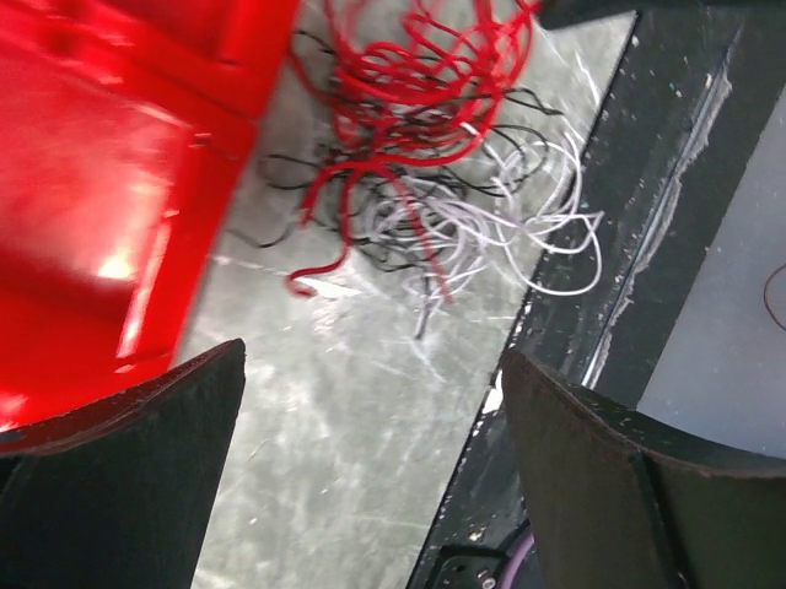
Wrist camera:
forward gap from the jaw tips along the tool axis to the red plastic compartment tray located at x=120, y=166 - 94 millimeters
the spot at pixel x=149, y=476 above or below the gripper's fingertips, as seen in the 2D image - below
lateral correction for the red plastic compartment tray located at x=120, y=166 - left
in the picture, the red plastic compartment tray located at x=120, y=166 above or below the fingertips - above
